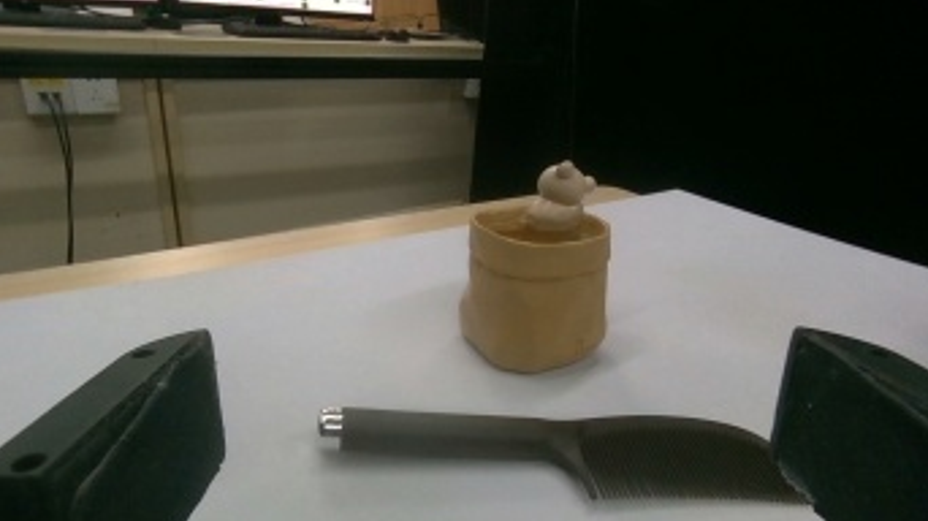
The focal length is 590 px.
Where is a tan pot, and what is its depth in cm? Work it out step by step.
Pixel: (533, 307)
Opposite edges: (469, 285), (604, 294)
Size in the image = √((604 − 469)² + (294 − 285)²) = 135 px
True size ≈ 7.4 cm
Distance from the camera = focal length × true size ÷ size in the image = 590 × 7.4 ÷ 135 = 32.3 cm
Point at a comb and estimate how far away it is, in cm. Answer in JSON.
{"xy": [636, 457], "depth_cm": 26.4}
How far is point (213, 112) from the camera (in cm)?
137.8
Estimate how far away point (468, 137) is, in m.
1.855
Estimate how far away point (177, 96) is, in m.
1.315
